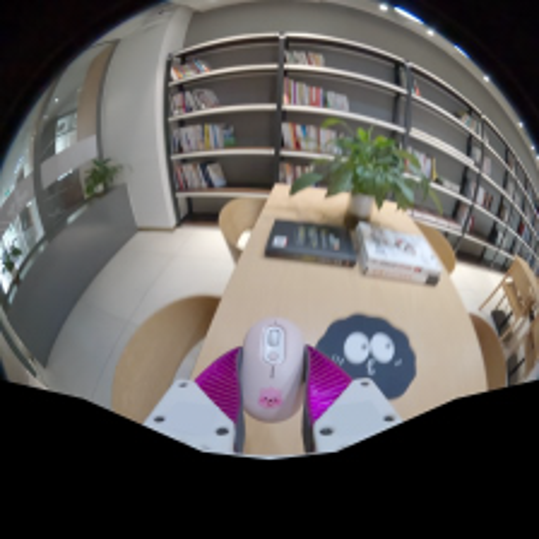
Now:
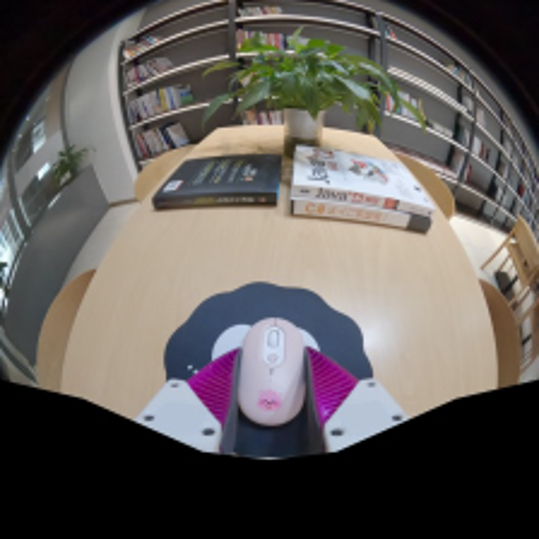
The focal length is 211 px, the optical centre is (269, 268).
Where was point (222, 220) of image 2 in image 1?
[323, 274]
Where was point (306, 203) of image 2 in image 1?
[374, 268]
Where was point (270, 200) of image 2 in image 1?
[351, 264]
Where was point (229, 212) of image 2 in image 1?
[326, 269]
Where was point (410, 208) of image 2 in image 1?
[428, 271]
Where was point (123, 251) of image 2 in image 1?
[249, 286]
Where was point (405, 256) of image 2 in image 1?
[424, 300]
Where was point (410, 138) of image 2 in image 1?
[422, 195]
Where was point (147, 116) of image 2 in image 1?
[190, 150]
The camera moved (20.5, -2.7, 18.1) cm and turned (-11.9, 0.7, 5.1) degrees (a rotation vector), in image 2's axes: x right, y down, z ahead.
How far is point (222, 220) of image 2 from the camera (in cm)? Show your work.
Match in image 1: (323, 274)
Lens distortion: small
With the camera's turn undone = (323, 274) rotated by (11.9, -0.7, -5.1) degrees = (320, 225)
Parallax in x = 320 − 222 = 98 px
Pixels from centre = 320 − 269 = 51 px
Depth = (focal length × move right − pixels from centre × move ahead) ÷ parallax = (211 × 20.5 − 51 × 18.1) ÷ 98 = (4325.5 − 923.1) ÷ 98 = 3402.4 ÷ 98 = 34.7 cm
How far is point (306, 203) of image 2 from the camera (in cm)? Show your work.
Match in image 1: (374, 268)
Lens distortion: too large to triangulate
Estimated depth ≈ 31.9 cm
